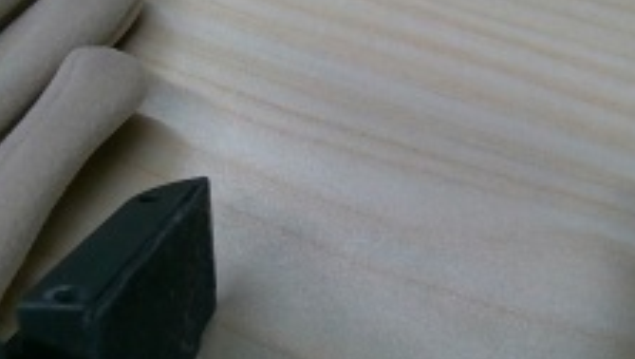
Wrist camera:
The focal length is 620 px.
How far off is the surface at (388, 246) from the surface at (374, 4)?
Best guess: 58 mm.
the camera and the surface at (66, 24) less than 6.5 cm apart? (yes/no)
no
